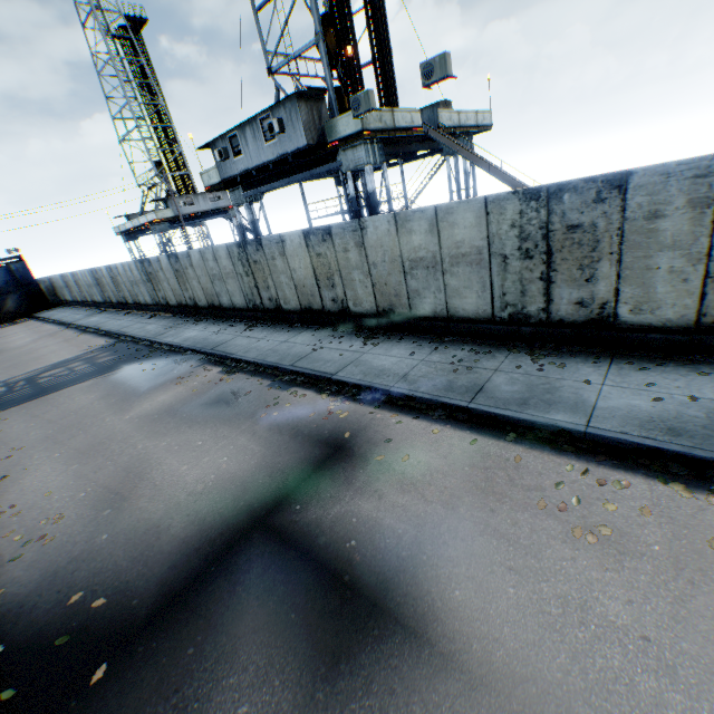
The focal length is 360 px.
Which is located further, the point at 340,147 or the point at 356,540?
the point at 340,147

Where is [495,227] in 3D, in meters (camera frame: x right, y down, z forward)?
(3.08, -2.88, 7.92)

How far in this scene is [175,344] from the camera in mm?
15367

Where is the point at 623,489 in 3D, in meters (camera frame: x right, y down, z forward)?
(3.52, 1.75, 4.72)

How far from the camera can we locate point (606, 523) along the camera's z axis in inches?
171

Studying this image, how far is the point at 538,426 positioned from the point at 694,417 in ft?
6.91

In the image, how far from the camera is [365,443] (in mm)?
6754

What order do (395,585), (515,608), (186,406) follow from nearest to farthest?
(515,608), (395,585), (186,406)

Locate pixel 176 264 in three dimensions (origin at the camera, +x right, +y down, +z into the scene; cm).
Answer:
(-940, -480, 1862)

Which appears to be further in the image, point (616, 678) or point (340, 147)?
point (340, 147)

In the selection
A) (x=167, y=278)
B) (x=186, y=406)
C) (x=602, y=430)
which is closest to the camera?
(x=602, y=430)

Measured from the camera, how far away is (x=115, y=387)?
41.3 feet

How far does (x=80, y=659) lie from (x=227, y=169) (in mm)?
19537

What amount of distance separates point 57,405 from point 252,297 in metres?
7.82

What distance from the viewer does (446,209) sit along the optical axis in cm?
843

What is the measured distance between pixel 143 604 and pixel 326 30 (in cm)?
2412

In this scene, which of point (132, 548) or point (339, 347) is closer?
point (132, 548)

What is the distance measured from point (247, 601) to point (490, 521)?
325cm

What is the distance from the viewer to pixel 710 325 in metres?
6.37

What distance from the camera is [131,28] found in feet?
121

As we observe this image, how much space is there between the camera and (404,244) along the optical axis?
9570 millimetres

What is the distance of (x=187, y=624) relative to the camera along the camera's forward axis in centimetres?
432

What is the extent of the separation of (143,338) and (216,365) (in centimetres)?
805
